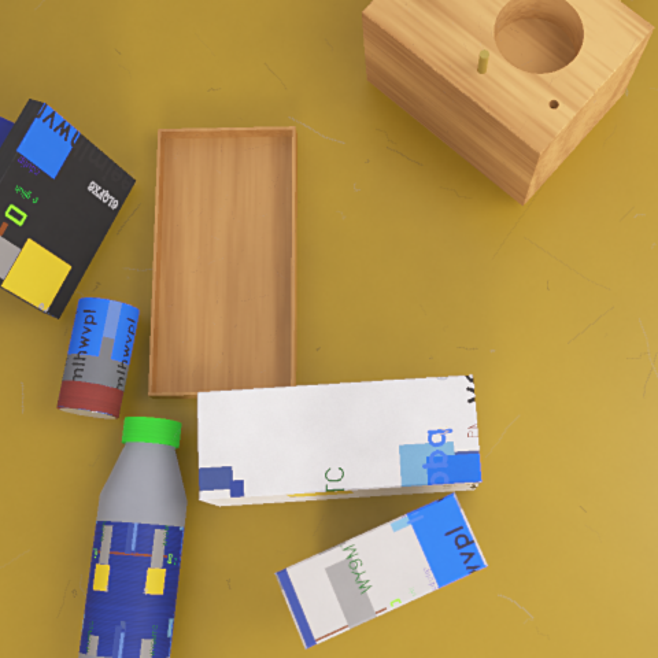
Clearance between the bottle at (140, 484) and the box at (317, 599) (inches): 2.7in
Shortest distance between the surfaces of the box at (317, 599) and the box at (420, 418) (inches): 0.5in
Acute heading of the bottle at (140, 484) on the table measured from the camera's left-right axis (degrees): 85°
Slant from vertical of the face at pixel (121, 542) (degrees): 82°
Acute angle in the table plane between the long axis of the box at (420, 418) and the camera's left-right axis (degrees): 3°
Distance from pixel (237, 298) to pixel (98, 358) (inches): 3.4in
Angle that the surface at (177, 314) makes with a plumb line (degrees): 90°
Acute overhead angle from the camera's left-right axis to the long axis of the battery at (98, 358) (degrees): 82°
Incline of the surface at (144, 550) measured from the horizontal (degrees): 23°
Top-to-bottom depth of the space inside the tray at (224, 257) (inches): 0.4in
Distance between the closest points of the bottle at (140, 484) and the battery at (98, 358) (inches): 0.3in
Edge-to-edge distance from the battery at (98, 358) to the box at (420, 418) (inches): 2.0in
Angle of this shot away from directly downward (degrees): 13°
